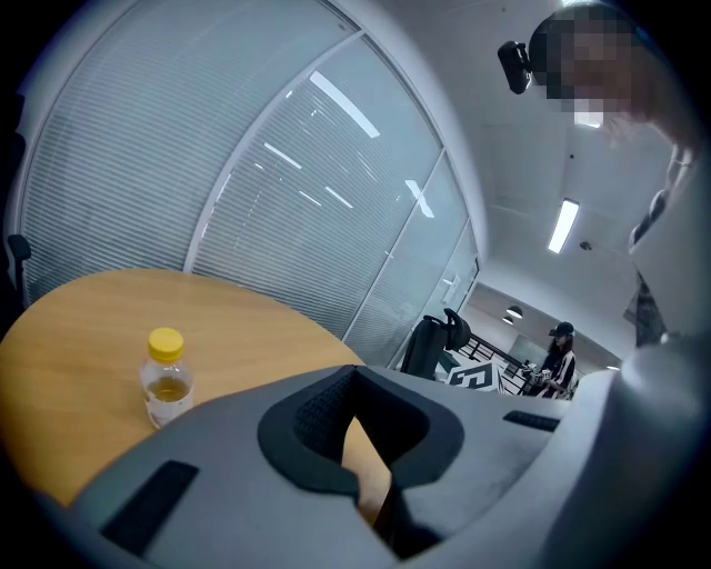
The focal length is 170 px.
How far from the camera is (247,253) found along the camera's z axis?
71.4 cm

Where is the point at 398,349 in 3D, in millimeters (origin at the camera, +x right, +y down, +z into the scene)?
(571, 871, 2133)

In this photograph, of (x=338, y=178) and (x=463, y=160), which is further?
(x=463, y=160)

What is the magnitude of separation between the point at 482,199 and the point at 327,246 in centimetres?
262.2

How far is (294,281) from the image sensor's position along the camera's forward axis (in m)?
0.925

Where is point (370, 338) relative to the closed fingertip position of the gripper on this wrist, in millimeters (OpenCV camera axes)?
(139, 481, 1510)

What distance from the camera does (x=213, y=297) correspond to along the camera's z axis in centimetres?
51.7

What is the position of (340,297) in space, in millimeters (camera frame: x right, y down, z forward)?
(-107, 89, 1175)

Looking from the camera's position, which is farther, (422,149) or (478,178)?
(478,178)

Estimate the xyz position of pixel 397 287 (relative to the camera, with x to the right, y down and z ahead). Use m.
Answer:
(0.386, 0.024, 1.534)

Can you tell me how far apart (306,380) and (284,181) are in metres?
0.859

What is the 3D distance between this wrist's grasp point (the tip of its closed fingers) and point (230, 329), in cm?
50.5

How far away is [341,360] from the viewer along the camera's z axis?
60.9 cm

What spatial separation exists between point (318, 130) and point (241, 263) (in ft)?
2.492

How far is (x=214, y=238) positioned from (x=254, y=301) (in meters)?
0.338

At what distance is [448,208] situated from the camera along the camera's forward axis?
1.559 m

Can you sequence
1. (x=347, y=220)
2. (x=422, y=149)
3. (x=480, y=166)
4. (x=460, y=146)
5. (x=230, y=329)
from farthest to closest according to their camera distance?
1. (x=480, y=166)
2. (x=460, y=146)
3. (x=422, y=149)
4. (x=347, y=220)
5. (x=230, y=329)

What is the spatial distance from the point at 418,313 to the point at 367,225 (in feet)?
4.756

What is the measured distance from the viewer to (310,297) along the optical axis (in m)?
1.030

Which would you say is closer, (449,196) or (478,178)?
(449,196)

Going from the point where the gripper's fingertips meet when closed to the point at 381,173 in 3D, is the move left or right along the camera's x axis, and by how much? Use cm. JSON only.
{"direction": "right", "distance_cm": 15.9}

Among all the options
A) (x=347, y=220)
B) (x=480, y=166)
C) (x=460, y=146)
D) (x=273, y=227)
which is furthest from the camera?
(x=480, y=166)

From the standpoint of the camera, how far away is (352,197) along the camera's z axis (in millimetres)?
920

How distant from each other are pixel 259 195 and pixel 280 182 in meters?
0.114

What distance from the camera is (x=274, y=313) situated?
676 millimetres

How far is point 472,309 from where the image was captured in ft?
13.003

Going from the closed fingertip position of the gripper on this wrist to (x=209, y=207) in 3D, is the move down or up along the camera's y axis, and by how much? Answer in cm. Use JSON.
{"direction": "up", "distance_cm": 37.3}
